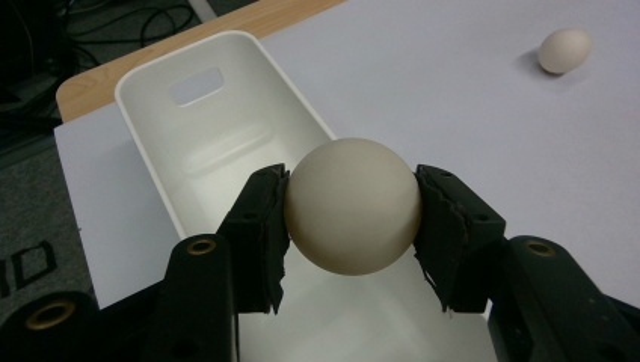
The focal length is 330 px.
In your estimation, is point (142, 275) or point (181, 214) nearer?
point (181, 214)

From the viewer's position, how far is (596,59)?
1.079ft

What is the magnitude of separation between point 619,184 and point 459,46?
19.4cm

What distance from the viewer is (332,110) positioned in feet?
1.023

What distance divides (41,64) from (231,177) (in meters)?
1.528

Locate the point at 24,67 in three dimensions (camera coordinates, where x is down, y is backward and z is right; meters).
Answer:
(-0.444, -1.263, -1.145)

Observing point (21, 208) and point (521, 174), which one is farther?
point (21, 208)

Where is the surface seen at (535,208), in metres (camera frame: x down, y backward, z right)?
(0.021, -0.254, 0.168)

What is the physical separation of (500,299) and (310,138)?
0.540ft

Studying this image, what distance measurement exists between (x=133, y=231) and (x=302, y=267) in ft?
0.468

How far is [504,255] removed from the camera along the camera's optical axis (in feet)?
0.234

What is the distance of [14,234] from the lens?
1.028m

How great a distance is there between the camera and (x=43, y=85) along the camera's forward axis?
129.6cm

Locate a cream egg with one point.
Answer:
(352, 204)

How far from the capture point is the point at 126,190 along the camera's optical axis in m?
0.283

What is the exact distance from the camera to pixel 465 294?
78mm

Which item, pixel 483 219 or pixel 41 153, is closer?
pixel 483 219

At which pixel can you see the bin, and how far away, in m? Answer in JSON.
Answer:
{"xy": [227, 128], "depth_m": 0.288}

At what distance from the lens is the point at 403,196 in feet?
0.296
